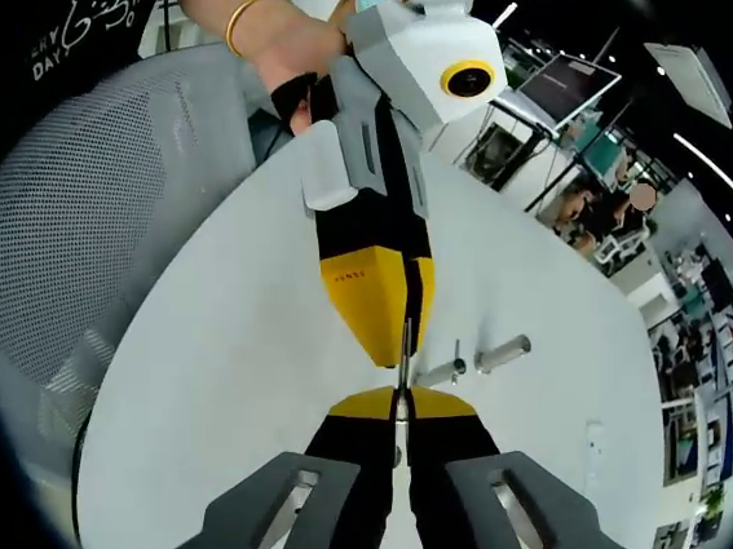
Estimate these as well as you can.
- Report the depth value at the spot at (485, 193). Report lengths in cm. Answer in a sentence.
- In camera coordinates, the spot at (485, 193) has a depth of 49 centimetres.
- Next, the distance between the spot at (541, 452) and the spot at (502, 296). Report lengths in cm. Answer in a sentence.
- The spot at (541, 452) and the spot at (502, 296) sit about 22 centimetres from each other.
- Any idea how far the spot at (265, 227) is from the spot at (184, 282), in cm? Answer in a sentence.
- As the crow flies, the spot at (265, 227) to the spot at (184, 282) is 10 centimetres.
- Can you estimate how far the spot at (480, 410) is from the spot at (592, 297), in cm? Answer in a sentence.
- The 3D distance between the spot at (592, 297) and the spot at (480, 410) comes to 46 centimetres.
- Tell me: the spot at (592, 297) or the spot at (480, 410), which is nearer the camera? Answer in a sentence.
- Checking the spot at (592, 297) against the spot at (480, 410), the one with less depth is the spot at (480, 410).
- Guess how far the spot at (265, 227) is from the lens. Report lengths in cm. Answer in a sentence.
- The camera sees the spot at (265, 227) at a depth of 27 centimetres.
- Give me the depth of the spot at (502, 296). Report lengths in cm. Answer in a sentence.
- The camera is separated from the spot at (502, 296) by 34 centimetres.
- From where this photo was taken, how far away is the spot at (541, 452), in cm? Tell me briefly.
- The depth of the spot at (541, 452) is 22 centimetres.
